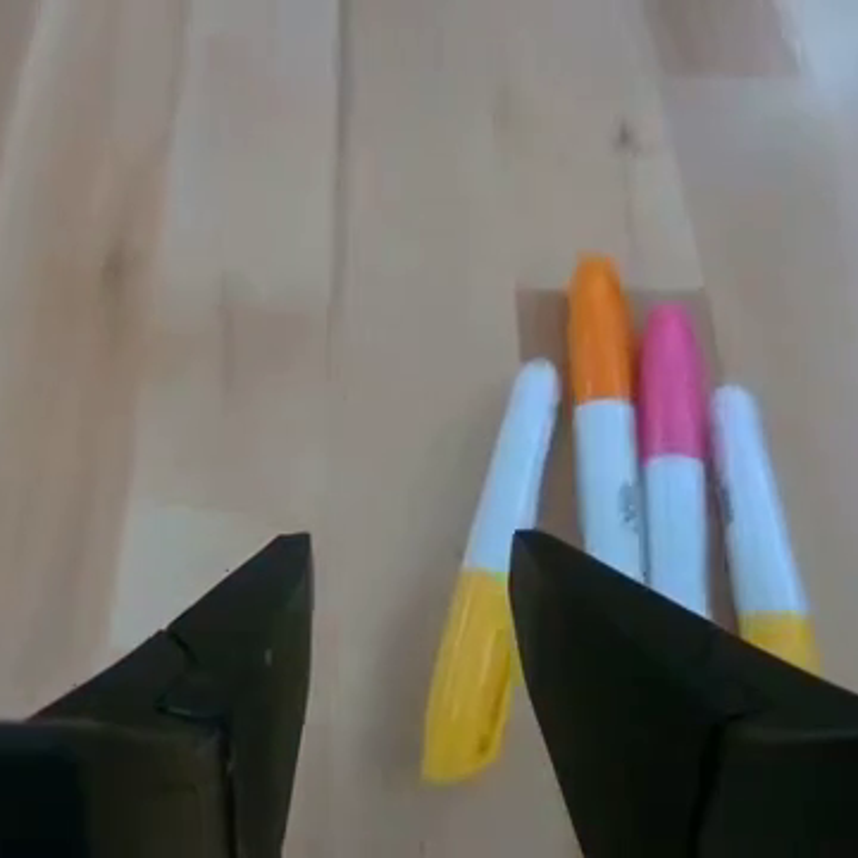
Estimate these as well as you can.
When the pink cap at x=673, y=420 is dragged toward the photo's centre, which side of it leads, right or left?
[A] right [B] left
[B] left
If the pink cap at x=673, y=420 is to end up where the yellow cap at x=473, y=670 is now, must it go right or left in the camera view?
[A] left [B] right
[A] left
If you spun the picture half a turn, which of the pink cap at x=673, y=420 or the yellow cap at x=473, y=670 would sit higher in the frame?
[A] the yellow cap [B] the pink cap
[A] the yellow cap
